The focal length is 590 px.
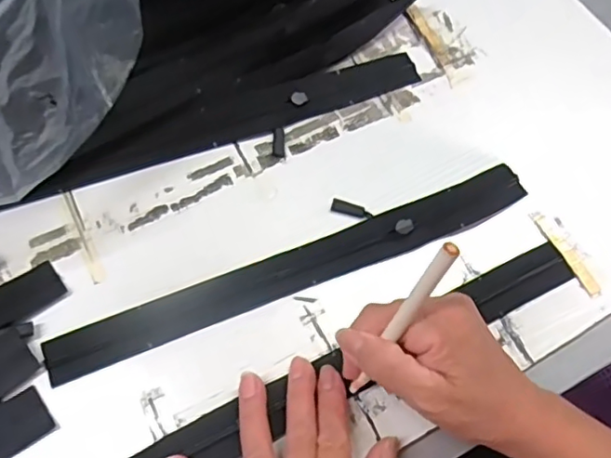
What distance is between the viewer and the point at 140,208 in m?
0.420

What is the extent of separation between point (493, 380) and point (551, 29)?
330mm

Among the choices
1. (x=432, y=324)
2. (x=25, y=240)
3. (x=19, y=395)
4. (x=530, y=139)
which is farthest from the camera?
(x=530, y=139)

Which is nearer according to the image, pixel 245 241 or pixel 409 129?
pixel 245 241

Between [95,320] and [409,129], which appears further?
[409,129]

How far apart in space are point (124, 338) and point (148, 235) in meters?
0.074

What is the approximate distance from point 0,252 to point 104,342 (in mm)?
98

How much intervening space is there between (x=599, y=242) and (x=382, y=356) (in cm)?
20.3

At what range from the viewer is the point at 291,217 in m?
0.422

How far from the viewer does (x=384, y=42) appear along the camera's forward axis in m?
0.497

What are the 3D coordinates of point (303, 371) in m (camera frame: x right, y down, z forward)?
(-0.001, 0.089, 0.367)

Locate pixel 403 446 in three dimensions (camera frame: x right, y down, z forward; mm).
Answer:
(60, 134, 362)

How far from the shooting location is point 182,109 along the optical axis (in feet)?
1.438

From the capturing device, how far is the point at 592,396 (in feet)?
3.385

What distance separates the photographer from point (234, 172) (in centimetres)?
43.6

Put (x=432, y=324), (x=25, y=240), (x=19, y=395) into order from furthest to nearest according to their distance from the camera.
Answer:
1. (x=25, y=240)
2. (x=19, y=395)
3. (x=432, y=324)

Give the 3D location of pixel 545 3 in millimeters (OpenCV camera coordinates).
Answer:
(211, -199, 517)

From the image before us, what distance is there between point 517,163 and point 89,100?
1.024 ft

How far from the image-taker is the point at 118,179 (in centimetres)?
42.9

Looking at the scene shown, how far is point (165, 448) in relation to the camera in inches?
13.95

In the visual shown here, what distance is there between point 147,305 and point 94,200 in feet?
0.294

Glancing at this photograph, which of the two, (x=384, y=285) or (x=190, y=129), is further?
(x=190, y=129)

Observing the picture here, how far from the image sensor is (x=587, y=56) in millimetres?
490
